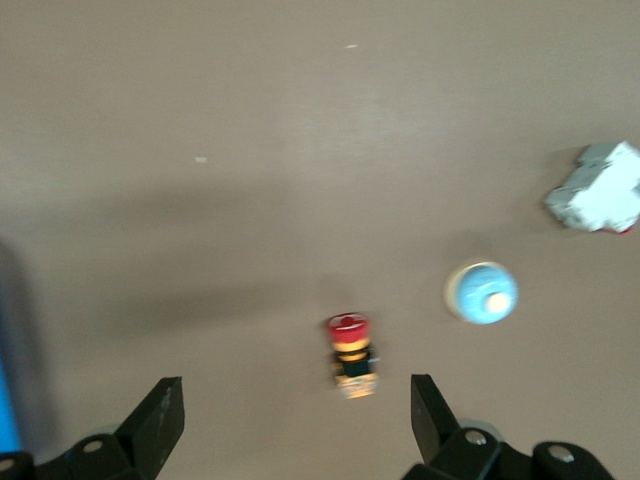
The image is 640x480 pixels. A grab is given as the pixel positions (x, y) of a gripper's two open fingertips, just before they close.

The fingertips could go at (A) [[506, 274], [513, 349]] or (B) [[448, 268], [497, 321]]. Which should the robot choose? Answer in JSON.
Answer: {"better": "B", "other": "finger_hits_object"}

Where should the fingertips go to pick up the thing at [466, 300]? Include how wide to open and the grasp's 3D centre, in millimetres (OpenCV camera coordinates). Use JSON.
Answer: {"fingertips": [[455, 323], [499, 257]], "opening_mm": 80, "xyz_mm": [156, 50, 389]}

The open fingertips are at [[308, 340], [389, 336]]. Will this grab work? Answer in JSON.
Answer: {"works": true}

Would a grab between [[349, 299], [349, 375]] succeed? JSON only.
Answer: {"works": false, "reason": "finger_hits_object"}

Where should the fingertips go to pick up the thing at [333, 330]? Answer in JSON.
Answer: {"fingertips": [[322, 357], [380, 346]]}

